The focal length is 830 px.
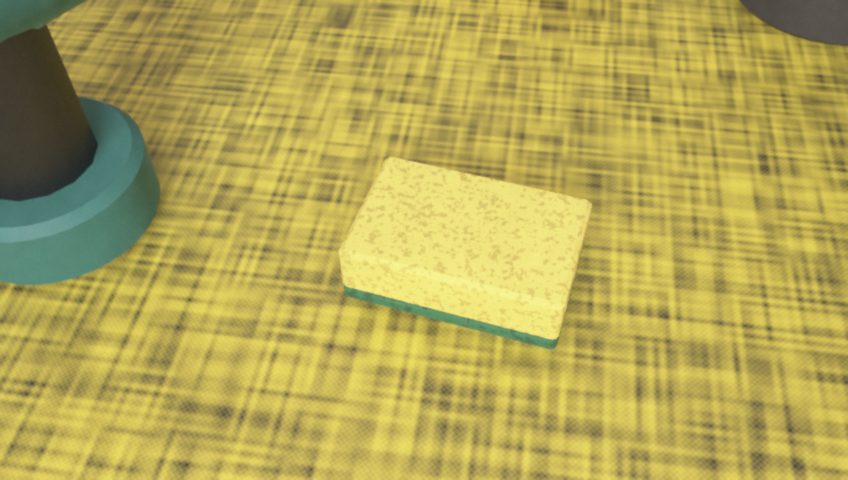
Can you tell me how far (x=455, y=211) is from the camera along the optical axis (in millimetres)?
328

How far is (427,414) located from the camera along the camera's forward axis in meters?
0.302

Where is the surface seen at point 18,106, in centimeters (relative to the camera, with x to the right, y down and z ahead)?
(-14.6, -4.8, 29.8)

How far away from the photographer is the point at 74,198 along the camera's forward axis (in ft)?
1.073

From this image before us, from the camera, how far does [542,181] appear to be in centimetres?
37.8

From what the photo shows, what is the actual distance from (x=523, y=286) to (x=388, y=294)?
0.055 m

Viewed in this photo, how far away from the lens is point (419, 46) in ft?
1.461

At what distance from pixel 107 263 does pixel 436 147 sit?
0.156m

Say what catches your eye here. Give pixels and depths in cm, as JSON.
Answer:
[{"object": "sponge", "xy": [466, 251], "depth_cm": 31.4}]

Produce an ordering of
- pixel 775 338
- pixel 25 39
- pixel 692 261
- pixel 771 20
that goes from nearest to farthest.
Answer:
pixel 25 39
pixel 775 338
pixel 692 261
pixel 771 20

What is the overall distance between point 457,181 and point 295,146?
0.097 meters

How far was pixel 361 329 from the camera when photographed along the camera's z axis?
32.7 cm

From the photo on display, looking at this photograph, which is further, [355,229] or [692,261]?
[692,261]

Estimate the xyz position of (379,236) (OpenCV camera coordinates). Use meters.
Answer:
(-0.017, -0.001, 0.320)

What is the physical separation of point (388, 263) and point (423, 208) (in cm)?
3.0

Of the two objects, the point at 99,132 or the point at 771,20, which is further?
the point at 771,20

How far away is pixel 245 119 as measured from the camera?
409 millimetres

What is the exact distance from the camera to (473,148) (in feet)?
1.289
